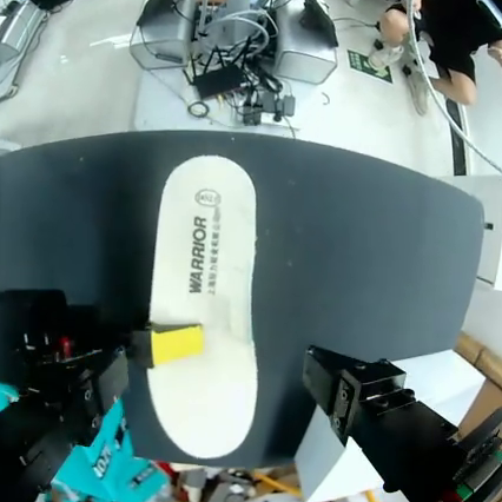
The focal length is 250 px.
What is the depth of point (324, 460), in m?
0.32
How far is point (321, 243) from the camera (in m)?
0.34
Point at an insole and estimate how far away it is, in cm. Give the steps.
Pixel: (203, 394)
Edge pixels: (151, 307), (250, 306)
Size in pixels = sqrt((250 - 151)^2 + (307 - 306)^2) = 99 px
Physical size ≈ 6.9 cm
Distance from the camera = focal length * physical size / size in pixels = 250 * 6.9 / 99 = 17.4 cm
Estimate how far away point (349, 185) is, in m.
0.32
